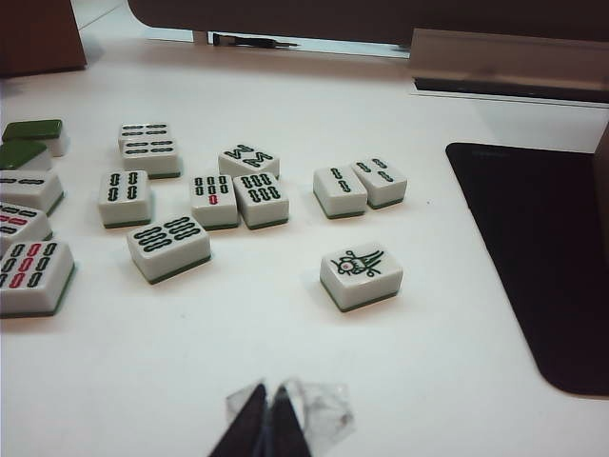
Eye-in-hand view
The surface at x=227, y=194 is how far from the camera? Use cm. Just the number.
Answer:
32.3
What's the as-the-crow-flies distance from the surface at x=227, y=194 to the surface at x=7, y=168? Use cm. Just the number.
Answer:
17.6
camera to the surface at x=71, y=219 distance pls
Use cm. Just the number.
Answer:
32.2
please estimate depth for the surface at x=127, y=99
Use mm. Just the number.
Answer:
500
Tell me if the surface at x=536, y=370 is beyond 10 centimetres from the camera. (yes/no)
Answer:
Yes
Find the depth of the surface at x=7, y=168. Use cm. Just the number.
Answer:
33.7
